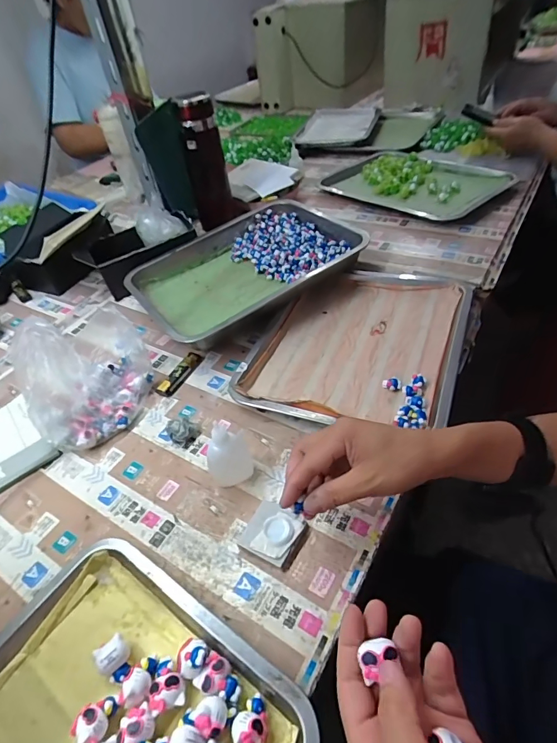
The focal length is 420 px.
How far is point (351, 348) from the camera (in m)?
0.56
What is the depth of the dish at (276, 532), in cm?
39.2
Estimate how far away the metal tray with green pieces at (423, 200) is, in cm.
84.5
